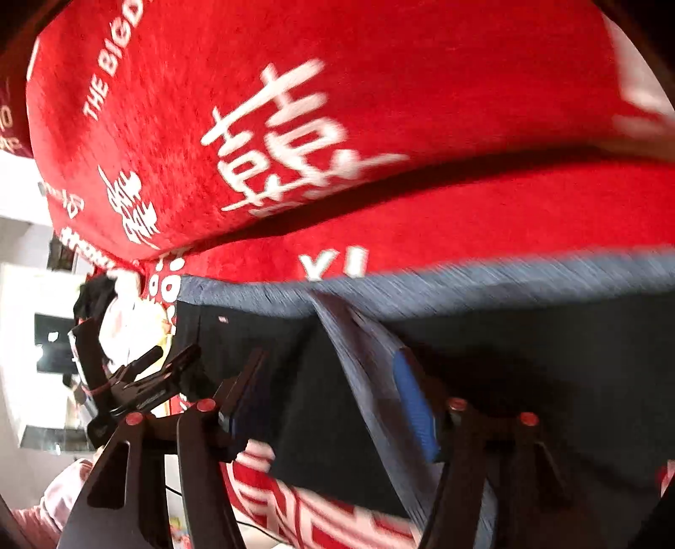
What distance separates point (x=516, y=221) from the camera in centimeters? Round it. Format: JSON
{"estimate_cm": 15}
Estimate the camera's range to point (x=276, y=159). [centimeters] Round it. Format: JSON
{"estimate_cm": 19}
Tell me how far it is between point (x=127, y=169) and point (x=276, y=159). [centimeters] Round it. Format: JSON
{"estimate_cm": 24}
